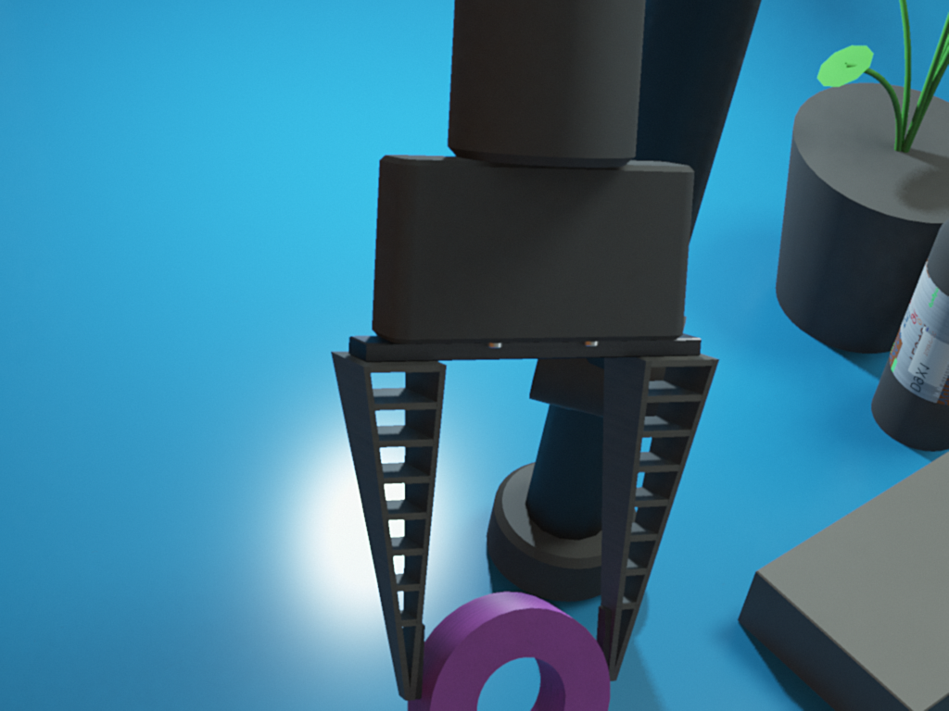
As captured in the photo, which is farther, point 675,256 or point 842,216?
point 842,216

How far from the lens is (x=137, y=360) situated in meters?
1.178

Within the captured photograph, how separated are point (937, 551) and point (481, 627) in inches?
20.56

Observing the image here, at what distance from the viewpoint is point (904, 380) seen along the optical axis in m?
1.200

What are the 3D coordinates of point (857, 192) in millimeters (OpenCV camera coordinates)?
(227, -97, 1192)

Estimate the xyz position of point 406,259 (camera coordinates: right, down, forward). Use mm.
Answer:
(-21, -29, 610)

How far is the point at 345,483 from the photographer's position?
113.1 cm

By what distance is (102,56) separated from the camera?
1390 mm

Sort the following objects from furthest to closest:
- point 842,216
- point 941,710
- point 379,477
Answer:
point 842,216
point 941,710
point 379,477

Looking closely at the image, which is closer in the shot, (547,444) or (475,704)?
(475,704)

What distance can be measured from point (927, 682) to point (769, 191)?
45.8cm

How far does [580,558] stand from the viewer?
42.09 inches

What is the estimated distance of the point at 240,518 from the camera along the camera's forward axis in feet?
3.610

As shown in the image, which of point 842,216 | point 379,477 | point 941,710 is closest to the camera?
point 379,477

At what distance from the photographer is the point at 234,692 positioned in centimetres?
101.5

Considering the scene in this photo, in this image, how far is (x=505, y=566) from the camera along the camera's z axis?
1.088m

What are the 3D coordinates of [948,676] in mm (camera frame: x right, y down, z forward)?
(244, 165, 1037)

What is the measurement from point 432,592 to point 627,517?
434 millimetres

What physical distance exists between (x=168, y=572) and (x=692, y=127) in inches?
15.49

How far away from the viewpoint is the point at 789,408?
48.50 inches

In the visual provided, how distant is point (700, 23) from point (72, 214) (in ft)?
1.887

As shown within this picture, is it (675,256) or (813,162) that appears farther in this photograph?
(813,162)

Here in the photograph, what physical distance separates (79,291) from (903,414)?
502mm
